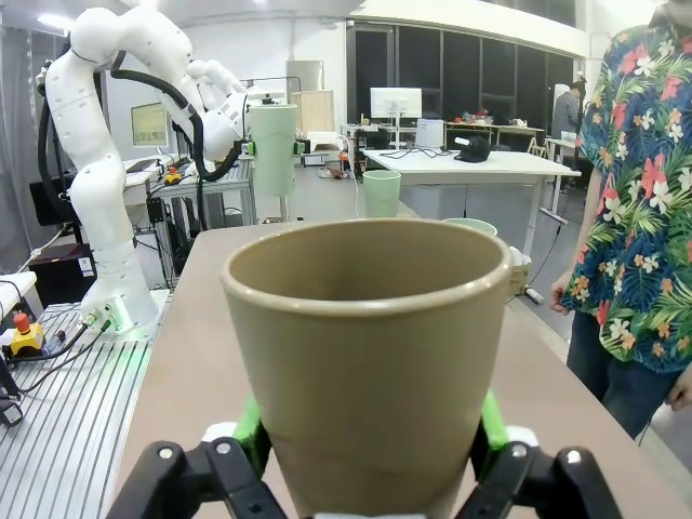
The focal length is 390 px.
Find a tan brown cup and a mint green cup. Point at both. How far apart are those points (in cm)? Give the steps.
Tan brown cup: pixel (369, 319), depth ≈ 6.6 cm
Mint green cup: pixel (381, 183), depth ≈ 84.4 cm
Difference in the image plane ≈ 22.1 cm
Depth difference = 84.4 - 6.6 = 77.8 cm
Straight-line distance = √(difference in the image plane² + depth difference²) = √(22.1² + 77.8²) = 80.9 cm
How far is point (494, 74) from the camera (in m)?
5.585
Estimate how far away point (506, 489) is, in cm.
7.5
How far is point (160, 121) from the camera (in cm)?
277.1
